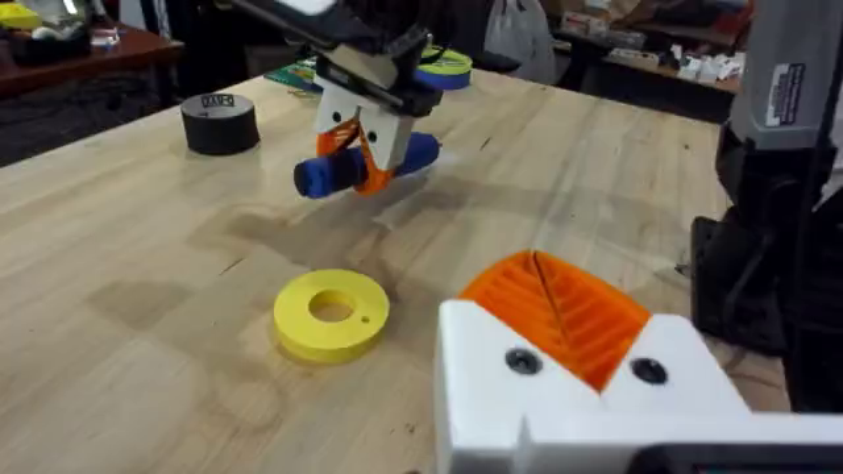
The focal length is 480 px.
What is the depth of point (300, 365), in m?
0.340
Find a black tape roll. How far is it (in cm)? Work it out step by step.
Position in the image: (217, 113)
Edges: (184, 129), (254, 118)
Size in the image = √((254 − 184)² + (129 − 118)²) = 71 px
Physical size ≈ 8.1 cm
Depth = focal length × physical size / size in the image = 480 × 8.1 / 71 = 54.8 cm
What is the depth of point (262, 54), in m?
2.363
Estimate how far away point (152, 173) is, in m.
0.532
